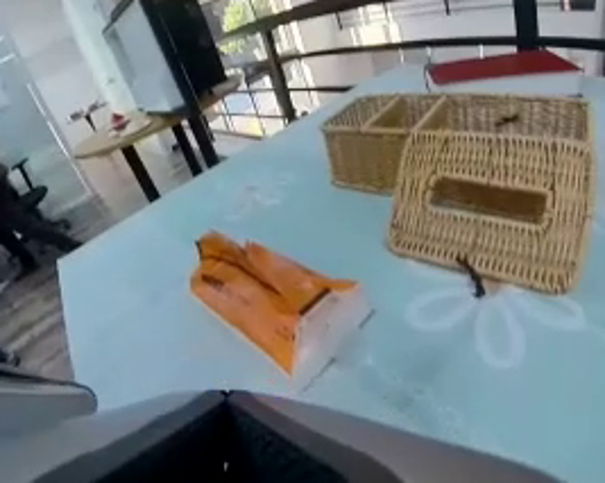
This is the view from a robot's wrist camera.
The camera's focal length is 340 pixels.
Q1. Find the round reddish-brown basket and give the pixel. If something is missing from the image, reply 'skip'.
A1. skip

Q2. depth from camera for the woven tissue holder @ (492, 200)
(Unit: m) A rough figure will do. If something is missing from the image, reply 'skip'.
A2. 0.30 meters

